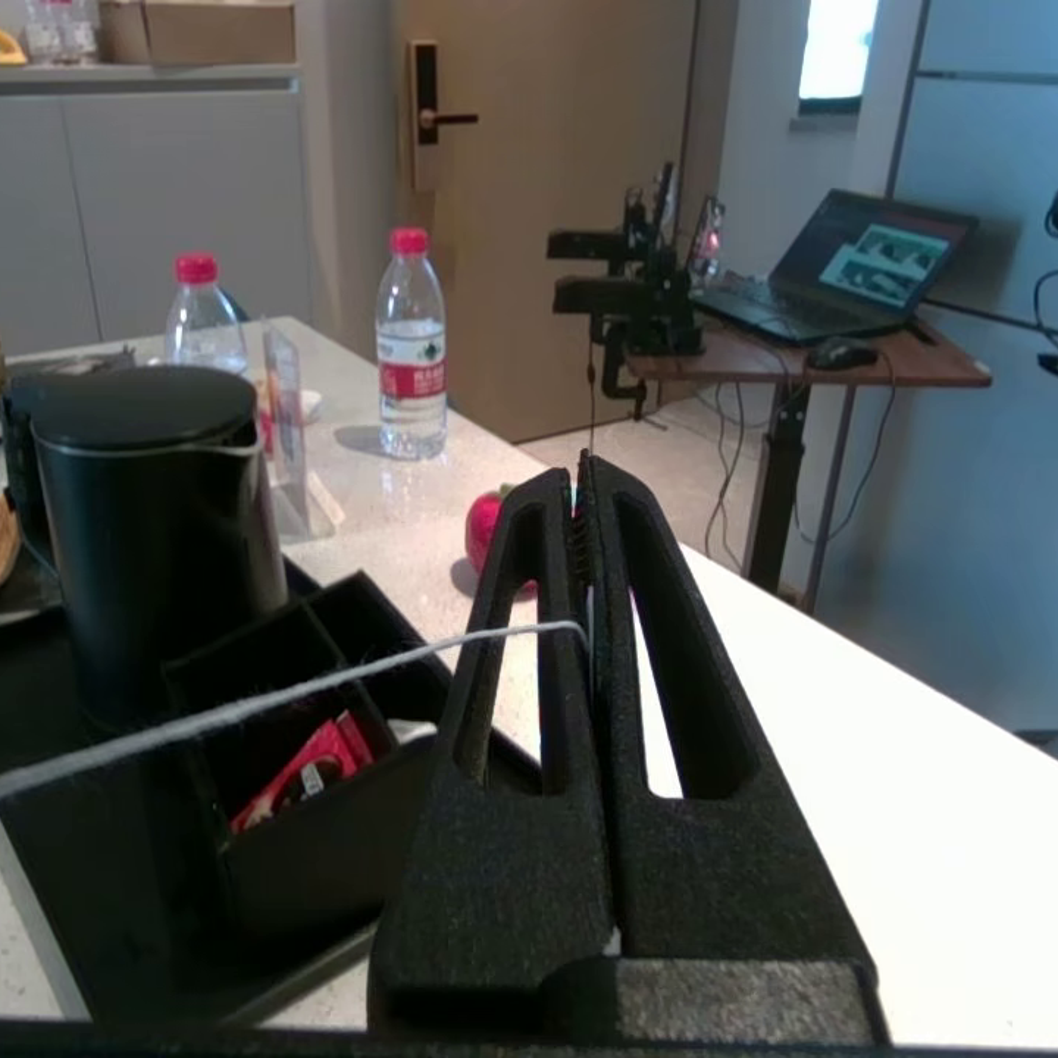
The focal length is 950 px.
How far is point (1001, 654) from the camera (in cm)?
165.1
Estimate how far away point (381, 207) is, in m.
2.540
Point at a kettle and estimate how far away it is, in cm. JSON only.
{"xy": [149, 529], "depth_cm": 50.2}
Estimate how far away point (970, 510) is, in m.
1.619
